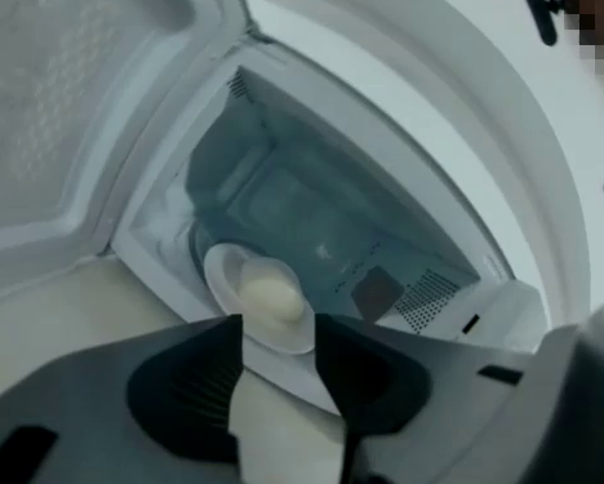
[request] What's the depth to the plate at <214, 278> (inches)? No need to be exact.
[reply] About 6 inches.
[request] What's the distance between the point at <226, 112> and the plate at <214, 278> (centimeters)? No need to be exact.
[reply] It's about 15 centimeters.
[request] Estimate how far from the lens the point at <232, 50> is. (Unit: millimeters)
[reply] 95 millimeters or so.
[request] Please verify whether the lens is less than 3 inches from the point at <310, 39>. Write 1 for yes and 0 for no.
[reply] 0
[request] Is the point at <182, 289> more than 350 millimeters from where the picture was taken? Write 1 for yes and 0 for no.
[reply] 0
